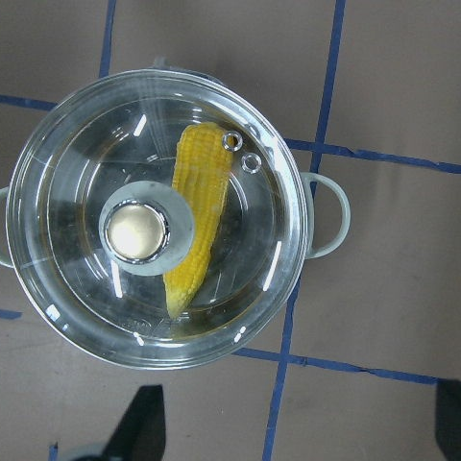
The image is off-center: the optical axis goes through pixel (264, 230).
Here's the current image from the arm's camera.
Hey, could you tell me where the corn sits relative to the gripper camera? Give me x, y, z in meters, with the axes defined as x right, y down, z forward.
(-0.053, -0.058, 0.391)

